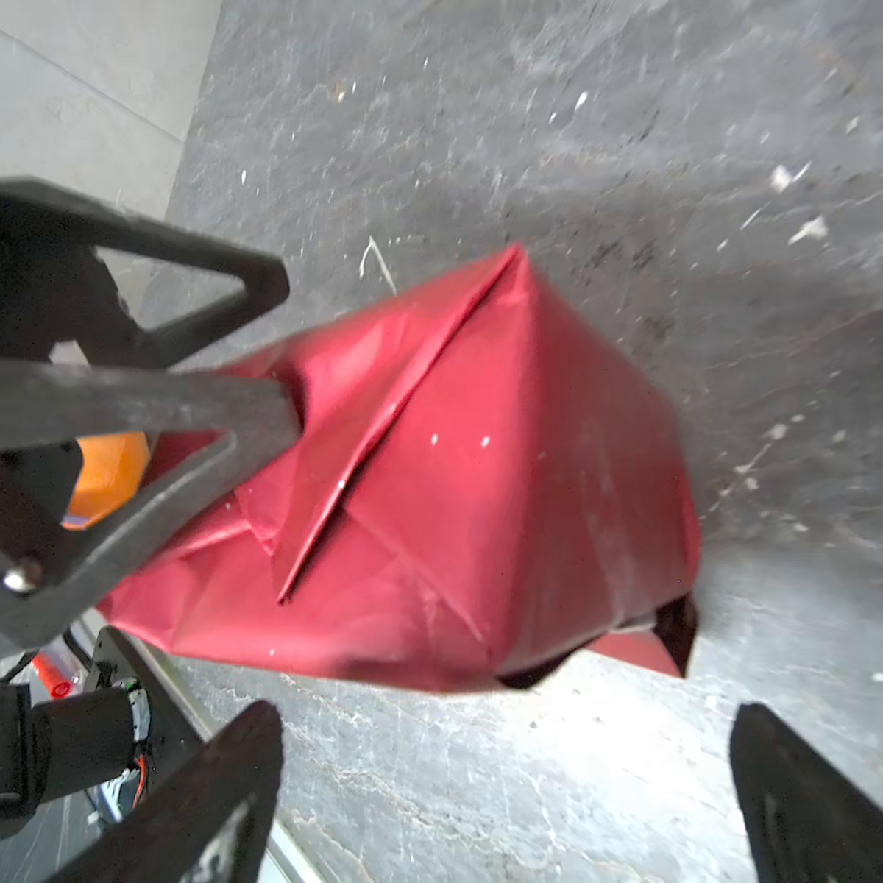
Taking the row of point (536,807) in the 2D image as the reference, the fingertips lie above it.
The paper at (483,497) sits 4.4 centimeters from the gripper's fingertips.
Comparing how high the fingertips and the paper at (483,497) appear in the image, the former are lower.
